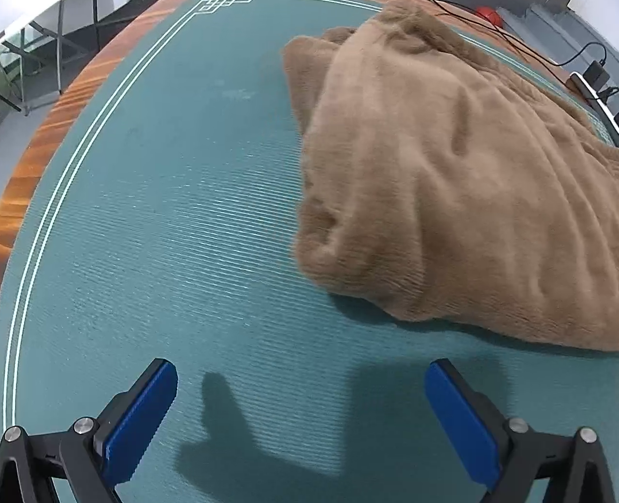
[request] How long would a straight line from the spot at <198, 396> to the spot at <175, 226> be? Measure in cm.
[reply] Roughly 9.1 cm.
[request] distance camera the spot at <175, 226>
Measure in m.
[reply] Roughly 0.153 m.
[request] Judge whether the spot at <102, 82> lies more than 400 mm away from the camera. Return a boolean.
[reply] False
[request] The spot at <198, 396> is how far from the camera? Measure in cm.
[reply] Roughly 12.2 cm.
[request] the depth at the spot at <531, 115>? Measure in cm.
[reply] Roughly 17.2 cm.
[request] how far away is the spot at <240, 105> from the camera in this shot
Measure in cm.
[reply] Roughly 19.3 cm.
